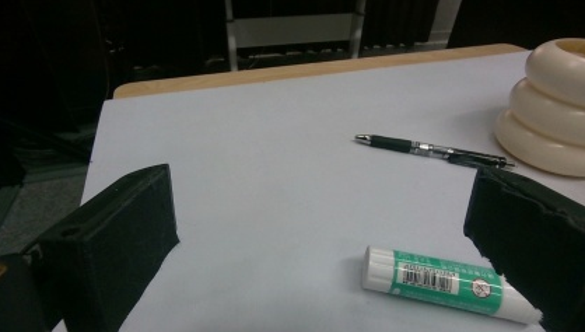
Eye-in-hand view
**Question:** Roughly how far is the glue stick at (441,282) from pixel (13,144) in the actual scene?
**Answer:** about 155.8 centimetres

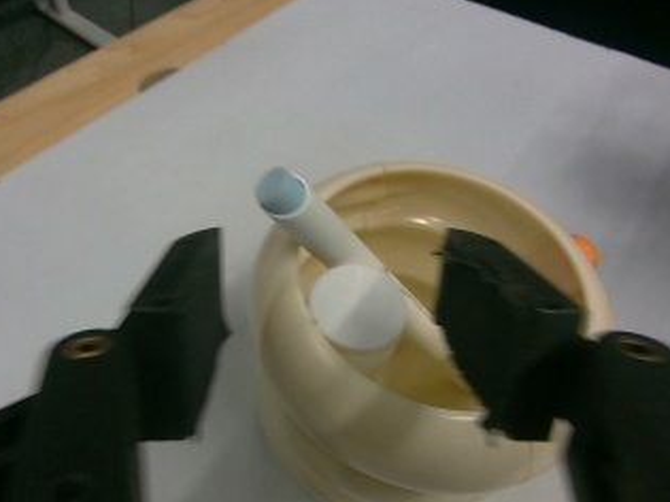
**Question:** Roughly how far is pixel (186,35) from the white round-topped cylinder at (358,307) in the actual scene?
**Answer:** about 37.8 centimetres

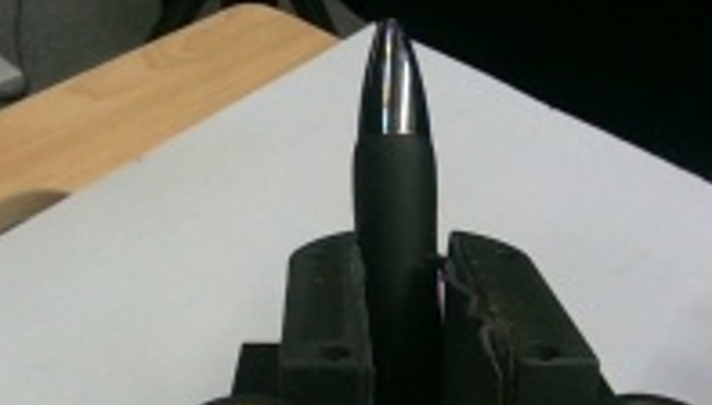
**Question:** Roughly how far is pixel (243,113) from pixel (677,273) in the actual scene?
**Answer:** about 22.7 centimetres

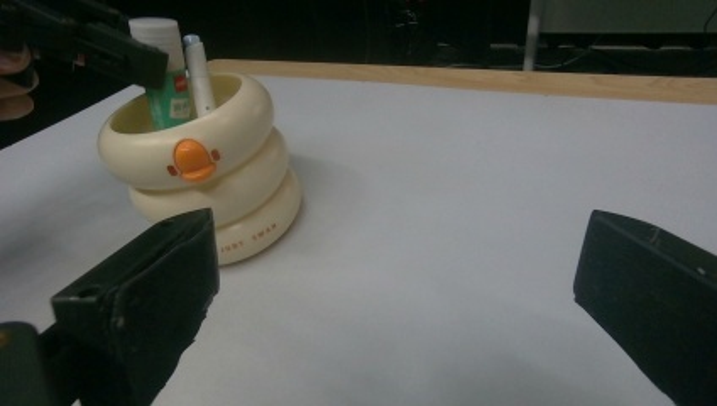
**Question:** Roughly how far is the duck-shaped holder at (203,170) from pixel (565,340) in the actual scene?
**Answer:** about 19.5 centimetres

